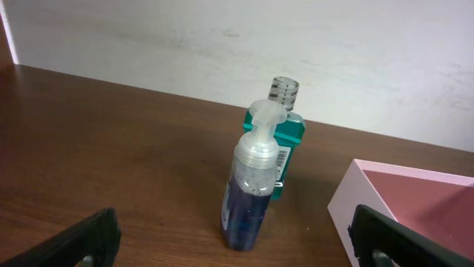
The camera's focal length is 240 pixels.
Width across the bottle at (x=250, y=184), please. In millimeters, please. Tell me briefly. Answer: Close to 45 mm.
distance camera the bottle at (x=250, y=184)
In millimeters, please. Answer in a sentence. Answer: I'd say 230 mm.
